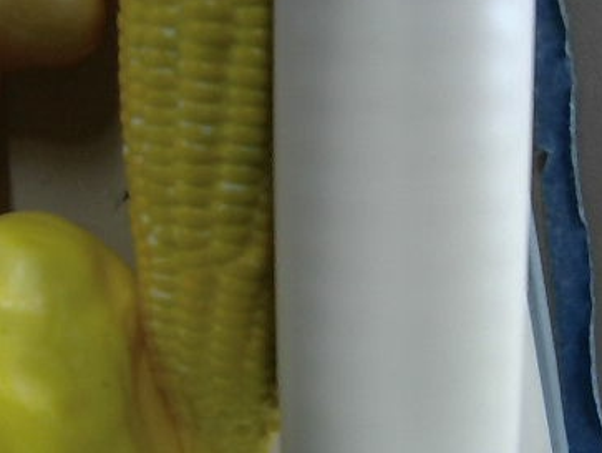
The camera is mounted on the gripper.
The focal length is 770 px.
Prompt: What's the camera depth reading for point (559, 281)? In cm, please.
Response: 18.6 cm

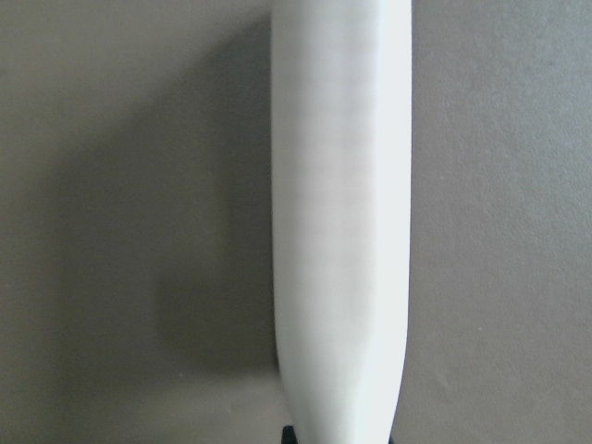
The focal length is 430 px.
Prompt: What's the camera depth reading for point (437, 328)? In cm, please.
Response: 18.2 cm

